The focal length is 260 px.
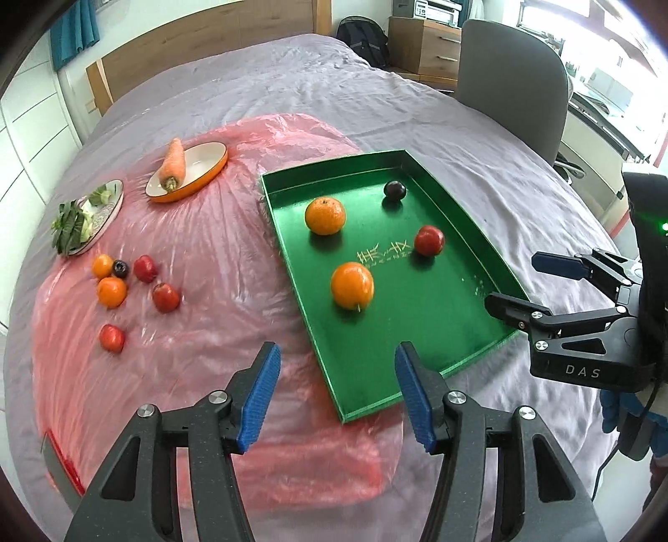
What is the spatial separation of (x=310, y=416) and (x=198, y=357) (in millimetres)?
119

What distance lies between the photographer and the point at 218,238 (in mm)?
281

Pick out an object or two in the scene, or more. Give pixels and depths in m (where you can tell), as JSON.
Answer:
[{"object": "phone", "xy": [57, 463]}, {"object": "green tray", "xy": [471, 333], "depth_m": 0.227}, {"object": "carrot", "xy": [175, 164], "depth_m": 0.341}, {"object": "dark plum", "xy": [394, 189], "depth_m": 0.307}, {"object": "red apple", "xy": [429, 241], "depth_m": 0.256}, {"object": "pink plastic sheet", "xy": [201, 267], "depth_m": 0.263}]

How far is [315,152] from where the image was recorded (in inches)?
14.74

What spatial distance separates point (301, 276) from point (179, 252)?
0.16 metres

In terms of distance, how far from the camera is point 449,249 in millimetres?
282

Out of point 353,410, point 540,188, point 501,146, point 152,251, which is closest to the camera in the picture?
point 353,410

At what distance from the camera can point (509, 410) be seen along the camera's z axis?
178mm

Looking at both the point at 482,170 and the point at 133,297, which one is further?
the point at 482,170

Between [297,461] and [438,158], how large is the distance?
46.9 centimetres

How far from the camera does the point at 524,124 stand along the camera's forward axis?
0.45 meters

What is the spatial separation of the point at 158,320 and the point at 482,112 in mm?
894

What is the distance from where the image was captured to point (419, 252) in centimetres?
26.9

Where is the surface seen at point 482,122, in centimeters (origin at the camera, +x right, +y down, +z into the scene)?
(38.8, -41.9, 49.6)

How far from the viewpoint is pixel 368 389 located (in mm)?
202

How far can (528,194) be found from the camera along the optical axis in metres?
0.34

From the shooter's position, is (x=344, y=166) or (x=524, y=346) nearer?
(x=524, y=346)

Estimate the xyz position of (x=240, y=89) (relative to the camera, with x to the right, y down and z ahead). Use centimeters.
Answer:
(-32.0, -65.1, 64.8)
